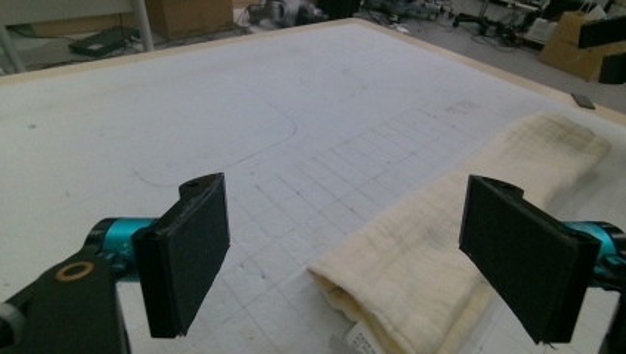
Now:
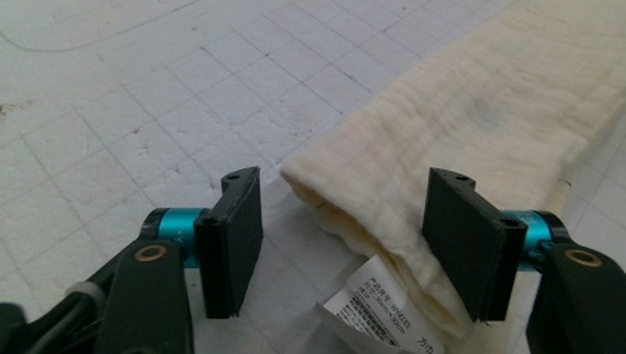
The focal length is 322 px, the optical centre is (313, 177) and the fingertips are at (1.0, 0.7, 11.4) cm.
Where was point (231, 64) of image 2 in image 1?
[275, 198]
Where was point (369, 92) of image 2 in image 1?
[363, 220]
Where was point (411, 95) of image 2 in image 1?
[386, 224]
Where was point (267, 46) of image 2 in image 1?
[298, 187]
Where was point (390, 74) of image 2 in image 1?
[377, 208]
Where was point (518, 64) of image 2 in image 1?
[456, 206]
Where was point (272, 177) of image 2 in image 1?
[300, 272]
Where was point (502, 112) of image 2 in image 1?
[445, 237]
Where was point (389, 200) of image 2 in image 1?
[369, 282]
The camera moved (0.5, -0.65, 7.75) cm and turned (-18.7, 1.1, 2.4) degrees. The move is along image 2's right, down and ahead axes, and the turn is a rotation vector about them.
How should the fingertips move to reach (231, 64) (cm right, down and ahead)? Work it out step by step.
In image 1: (275, 198)
Lens distortion: small
Corrected for the turn = (275, 198) rotated by (18.7, -1.1, -2.4) degrees = (266, 93)
Shift in x = 266 − 231 = 35 px
Pixels from centre = 266 − 313 = -47 px
Depth = (focal length × move right − pixels from centre × move ahead) / shift = (322 × 0.5 − (-47) × 7.75) / 35 = (161 − (-364.25)) / 35 = 525.25 / 35 = 15.0 cm
Right of the camera = (x − centre x) × depth / focal length = (231 − 313) × 15.0 / 322 = -3.8 cm
Down from the camera = (y − centre y) × depth / focal length = (64 − 177) × 15.0 / 322 = -5.3 cm
Offset = (right, down, depth) − fingertips = (-3.8, -5.3, 15.0) − (1.0, 0.7, 11.4) = (-4.8, -6.0, 3.6) cm
Between the fingers? no
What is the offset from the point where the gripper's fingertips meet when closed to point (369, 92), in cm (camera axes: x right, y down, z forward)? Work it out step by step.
In image 1: (363, 220)
Lens distortion: small, but the parallax is too slight for a reliable depth
Depth ≈ 14.6 cm
Right of the camera = (x − centre x) × depth / focal length = (369 − 313) × 14.6 / 322 = 2.5 cm
Down from the camera = (y − centre y) × depth / focal length = (92 − 177) × 14.6 / 322 = -3.9 cm
Offset = (right, down, depth) − fingertips = (2.5, -3.9, 14.6) − (1.0, 0.7, 11.4) = (1.5, -4.6, 3.2) cm
Between the fingers? no
